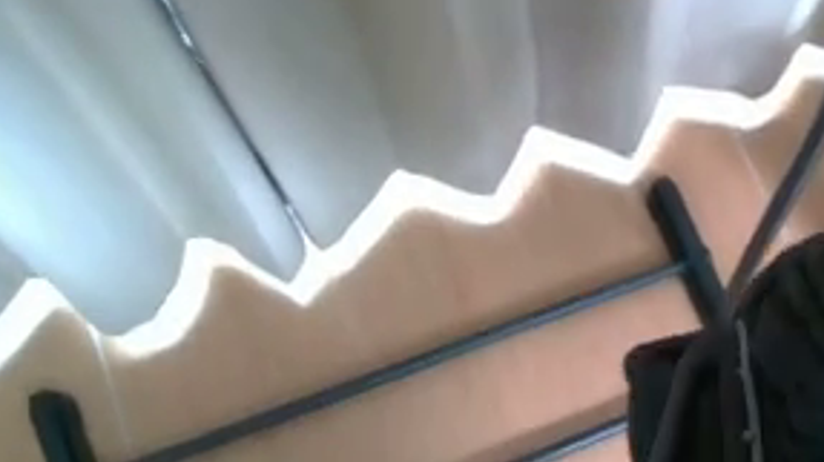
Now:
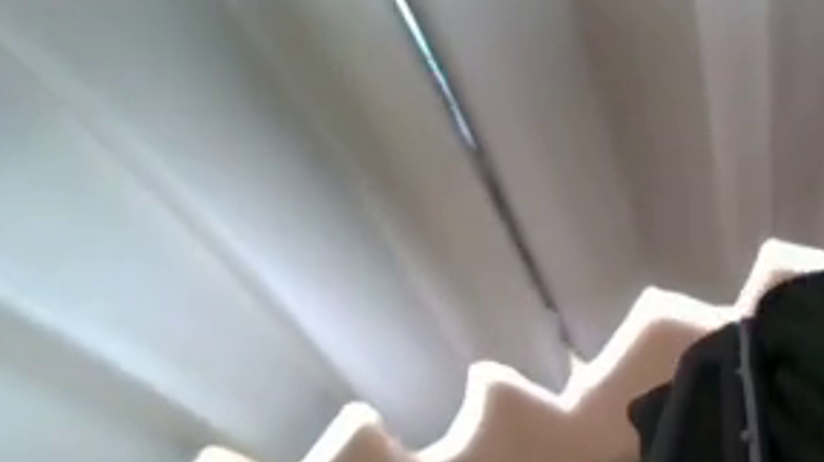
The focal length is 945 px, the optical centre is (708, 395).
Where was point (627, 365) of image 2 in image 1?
[377, 257]
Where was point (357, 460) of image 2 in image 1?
[44, 354]
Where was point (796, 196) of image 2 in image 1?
[561, 82]
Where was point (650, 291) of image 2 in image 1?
[397, 175]
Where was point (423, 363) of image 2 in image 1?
[124, 239]
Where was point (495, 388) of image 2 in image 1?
[217, 271]
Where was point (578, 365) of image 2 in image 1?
[313, 252]
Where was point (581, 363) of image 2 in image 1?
[317, 249]
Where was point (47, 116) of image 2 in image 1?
out of view
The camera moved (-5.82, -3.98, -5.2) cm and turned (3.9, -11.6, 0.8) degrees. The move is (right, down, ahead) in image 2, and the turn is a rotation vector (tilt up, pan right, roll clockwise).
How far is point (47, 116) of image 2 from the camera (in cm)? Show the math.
Same point in image 1: out of view, so can't triangulate
Depth ≈ 67.4 cm
